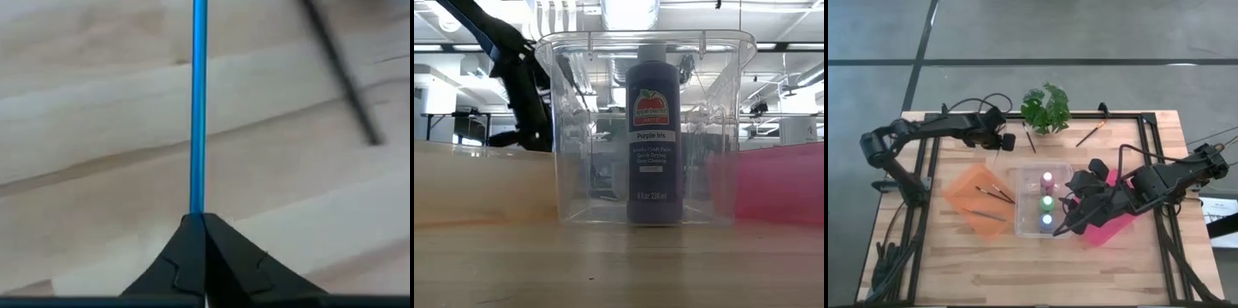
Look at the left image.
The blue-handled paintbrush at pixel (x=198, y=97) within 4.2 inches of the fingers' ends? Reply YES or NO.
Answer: YES
